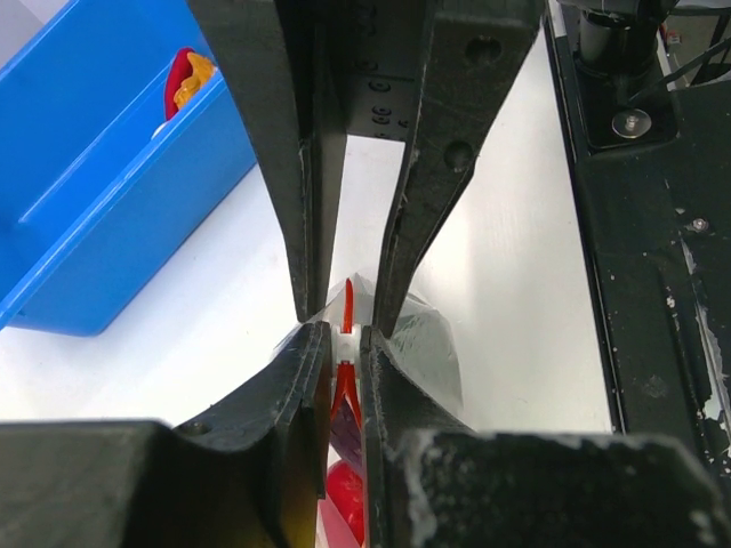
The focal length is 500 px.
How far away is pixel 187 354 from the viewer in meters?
0.478

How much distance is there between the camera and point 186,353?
1.573 ft

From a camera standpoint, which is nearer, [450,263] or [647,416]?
[647,416]

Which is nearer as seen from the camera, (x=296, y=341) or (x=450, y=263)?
(x=296, y=341)

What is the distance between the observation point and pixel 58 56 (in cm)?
57.9

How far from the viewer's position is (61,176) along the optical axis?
0.641m

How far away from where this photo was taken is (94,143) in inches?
25.50

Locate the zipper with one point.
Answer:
(346, 299)

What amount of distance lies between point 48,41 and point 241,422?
0.667 metres

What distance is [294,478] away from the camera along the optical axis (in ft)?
0.276

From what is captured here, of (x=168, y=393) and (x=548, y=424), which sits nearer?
(x=548, y=424)

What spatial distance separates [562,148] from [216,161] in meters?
0.328

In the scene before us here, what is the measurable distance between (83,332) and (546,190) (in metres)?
0.470

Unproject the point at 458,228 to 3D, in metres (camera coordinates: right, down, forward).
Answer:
(0.082, -0.040, 0.441)

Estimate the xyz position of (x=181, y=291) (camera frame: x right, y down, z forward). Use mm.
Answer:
(-192, 18, 512)

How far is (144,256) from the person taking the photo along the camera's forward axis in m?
0.498

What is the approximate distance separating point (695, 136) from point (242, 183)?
0.427 metres

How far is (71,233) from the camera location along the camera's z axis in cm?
41.0
